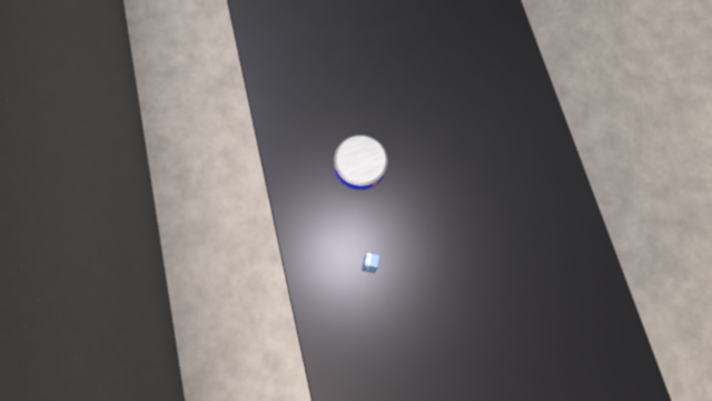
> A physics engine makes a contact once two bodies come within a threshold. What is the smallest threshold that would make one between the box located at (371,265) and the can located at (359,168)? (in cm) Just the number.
11.1
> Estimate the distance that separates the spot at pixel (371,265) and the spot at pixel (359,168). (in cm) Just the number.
16.0
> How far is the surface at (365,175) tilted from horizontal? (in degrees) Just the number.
1
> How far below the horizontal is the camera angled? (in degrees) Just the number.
74
